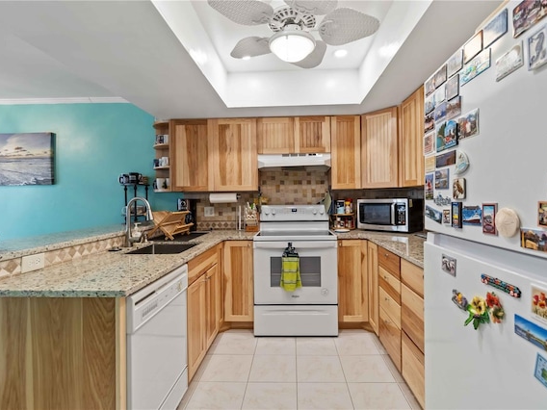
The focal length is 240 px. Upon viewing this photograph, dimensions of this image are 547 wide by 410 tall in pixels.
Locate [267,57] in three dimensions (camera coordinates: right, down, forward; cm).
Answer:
(-5, -132, 219)

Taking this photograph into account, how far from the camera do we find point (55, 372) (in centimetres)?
103

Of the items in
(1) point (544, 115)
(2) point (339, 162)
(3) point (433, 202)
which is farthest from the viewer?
(2) point (339, 162)

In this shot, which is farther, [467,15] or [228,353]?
[228,353]

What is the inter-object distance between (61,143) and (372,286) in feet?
13.0

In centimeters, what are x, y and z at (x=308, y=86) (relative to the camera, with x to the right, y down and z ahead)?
(35, -117, 240)

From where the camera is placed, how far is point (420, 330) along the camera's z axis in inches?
53.0

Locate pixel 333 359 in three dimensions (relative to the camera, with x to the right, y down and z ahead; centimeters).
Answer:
(48, 123, 193)

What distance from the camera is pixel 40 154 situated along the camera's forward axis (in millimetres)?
3117

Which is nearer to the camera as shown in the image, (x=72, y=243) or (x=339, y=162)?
(x=72, y=243)

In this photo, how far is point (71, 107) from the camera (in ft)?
10.2

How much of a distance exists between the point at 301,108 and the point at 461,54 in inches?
70.1

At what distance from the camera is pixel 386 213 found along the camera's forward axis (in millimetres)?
2400

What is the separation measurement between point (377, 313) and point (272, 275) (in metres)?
0.98

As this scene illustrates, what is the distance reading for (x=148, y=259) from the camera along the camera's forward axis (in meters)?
1.52

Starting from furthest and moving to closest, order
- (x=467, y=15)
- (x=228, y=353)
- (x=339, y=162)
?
(x=339, y=162), (x=228, y=353), (x=467, y=15)

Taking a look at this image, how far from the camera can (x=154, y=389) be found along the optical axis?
1.21 meters

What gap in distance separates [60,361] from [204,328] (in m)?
1.00

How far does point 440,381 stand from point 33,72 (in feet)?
13.3

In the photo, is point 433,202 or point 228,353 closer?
point 433,202

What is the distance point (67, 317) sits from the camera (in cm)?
103

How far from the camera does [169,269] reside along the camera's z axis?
1338mm

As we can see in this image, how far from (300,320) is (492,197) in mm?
1948
